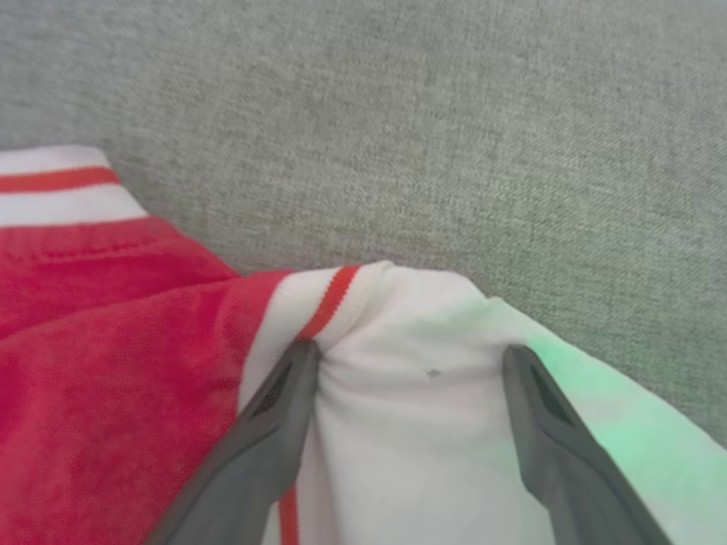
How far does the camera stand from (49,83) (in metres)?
0.120

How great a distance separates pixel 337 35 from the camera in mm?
131

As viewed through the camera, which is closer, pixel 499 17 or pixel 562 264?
pixel 562 264

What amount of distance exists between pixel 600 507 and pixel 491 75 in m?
0.108

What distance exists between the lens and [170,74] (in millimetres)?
122

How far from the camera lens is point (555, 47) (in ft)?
0.432

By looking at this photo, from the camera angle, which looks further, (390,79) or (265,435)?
(390,79)

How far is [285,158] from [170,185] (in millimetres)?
27

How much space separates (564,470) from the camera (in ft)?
0.231

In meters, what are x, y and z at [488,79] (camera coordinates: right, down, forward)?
(0.033, -0.051, 0.127)

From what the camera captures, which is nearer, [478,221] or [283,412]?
[283,412]

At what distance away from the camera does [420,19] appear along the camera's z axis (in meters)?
0.134

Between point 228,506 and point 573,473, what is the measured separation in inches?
2.08

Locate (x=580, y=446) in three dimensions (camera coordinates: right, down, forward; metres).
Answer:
(0.035, 0.028, 0.072)

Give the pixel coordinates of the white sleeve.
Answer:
(403,435)

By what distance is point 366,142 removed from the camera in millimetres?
120

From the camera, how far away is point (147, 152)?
117 millimetres

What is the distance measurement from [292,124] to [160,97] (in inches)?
1.25
